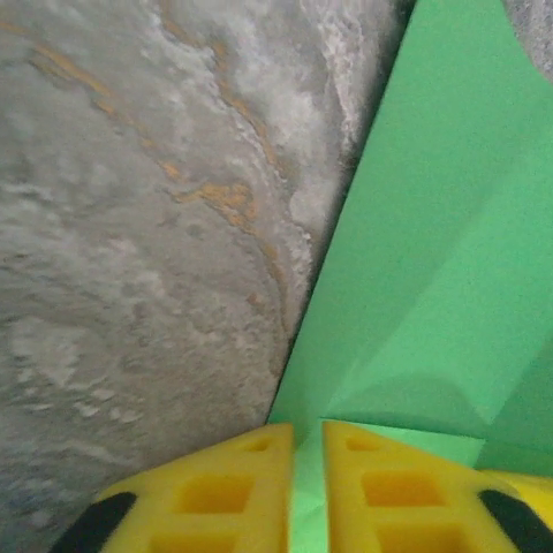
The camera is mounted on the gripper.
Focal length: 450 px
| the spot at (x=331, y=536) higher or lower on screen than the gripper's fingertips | Lower |
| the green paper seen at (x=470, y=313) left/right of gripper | Right |
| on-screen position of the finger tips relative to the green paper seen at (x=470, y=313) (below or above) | Below |
